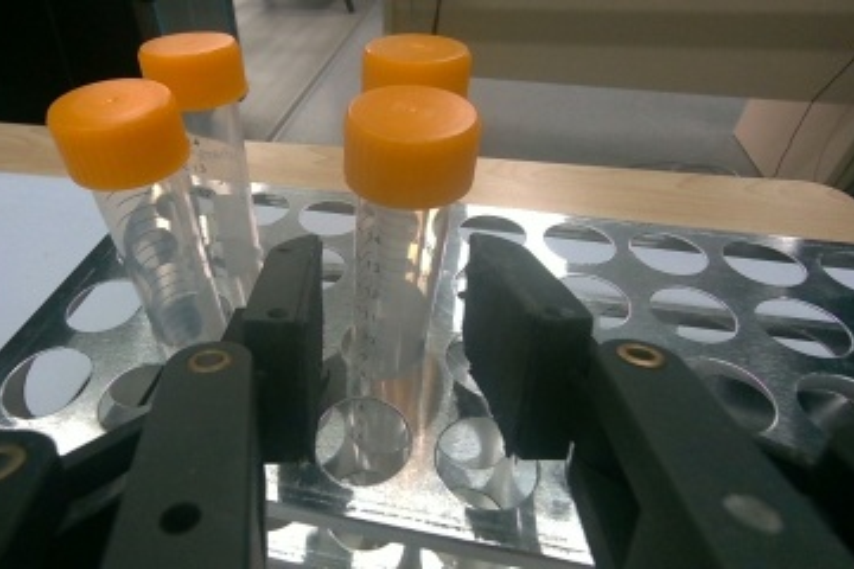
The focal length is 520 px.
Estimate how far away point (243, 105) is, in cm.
208.9
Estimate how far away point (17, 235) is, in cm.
27.6
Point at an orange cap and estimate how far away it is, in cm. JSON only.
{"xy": [411, 124], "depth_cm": 6.6}
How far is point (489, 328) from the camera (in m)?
0.086
